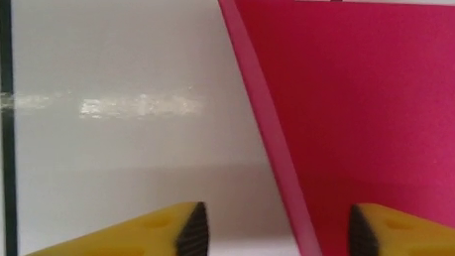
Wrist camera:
Input: Is the paper located at 384,105 on the gripper's right or left side?
Output: Right.
Input: If the gripper moves 0.06 meters in the direction it points, is it still short of the paper located at 384,105, or not? Return a boolean.
Output: False
